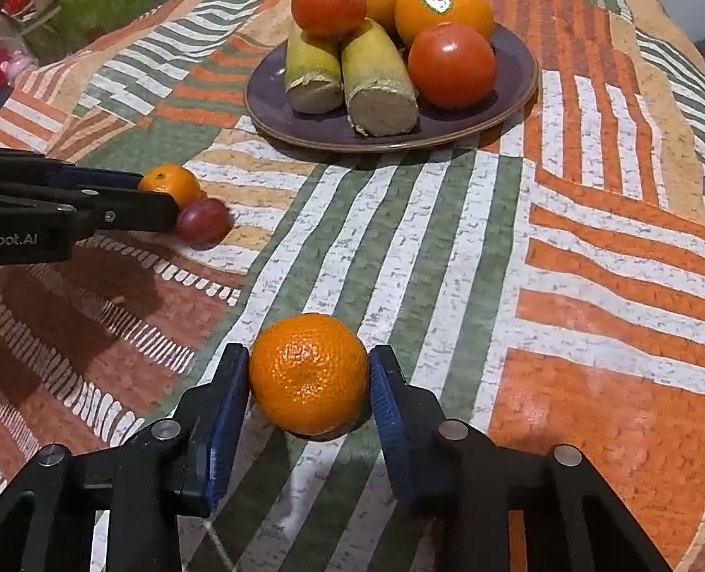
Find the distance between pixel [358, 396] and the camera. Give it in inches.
roughly 4.4 inches
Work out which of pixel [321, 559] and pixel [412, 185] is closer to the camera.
pixel [321, 559]
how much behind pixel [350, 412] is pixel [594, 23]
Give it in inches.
roughly 5.9 inches
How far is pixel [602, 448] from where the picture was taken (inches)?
roughly 4.3 inches
